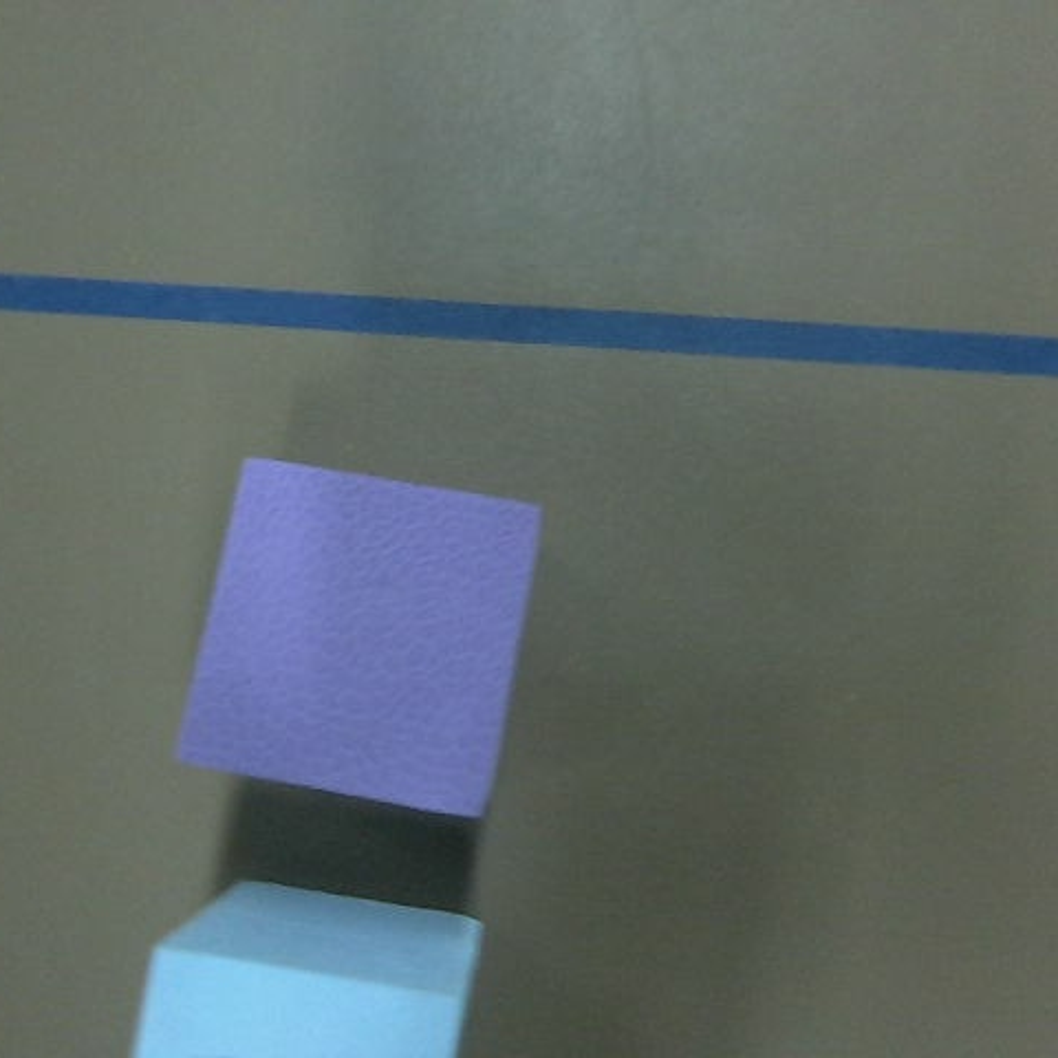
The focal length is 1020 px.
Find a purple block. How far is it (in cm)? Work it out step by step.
Pixel: (358, 651)
Endpoints: (331, 789), (390, 482)
Span in pixels = √((390 − 331)² + (789 − 482)²) = 313 px
Real span ≈ 6.0 cm
Depth = focal length × real span ÷ span in pixels = 1020 × 6.0 ÷ 313 = 19.6 cm
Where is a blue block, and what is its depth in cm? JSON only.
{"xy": [278, 970], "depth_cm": 18.5}
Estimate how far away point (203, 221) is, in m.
0.274
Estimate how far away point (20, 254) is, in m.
0.275
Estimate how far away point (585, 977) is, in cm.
24.2
